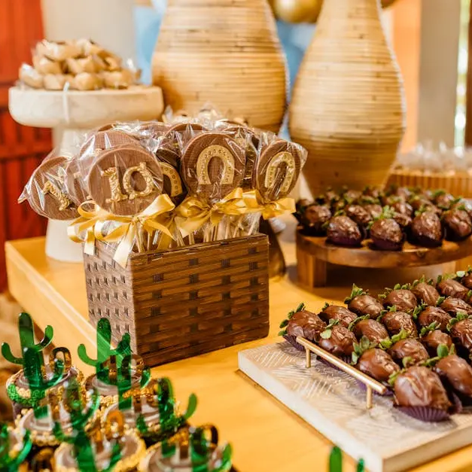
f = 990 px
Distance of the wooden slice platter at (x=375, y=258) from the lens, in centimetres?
94.7 cm, roughly.
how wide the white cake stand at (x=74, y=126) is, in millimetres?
I'd estimate 151 mm.
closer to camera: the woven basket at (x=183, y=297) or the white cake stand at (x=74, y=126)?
The closer one is the woven basket.
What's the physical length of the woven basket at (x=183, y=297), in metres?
around 0.152 m
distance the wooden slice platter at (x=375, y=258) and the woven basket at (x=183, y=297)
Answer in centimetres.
Straight line: 20.7 cm.
